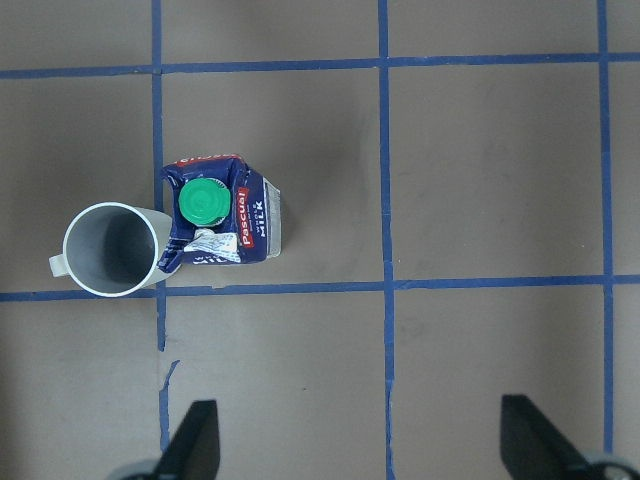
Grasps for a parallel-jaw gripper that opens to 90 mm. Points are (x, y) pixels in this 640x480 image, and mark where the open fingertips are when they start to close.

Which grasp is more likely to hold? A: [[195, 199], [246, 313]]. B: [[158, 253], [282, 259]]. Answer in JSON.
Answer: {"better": "B", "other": "finger_hits_object"}

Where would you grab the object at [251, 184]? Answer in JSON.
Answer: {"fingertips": [[163, 215], [281, 207]]}

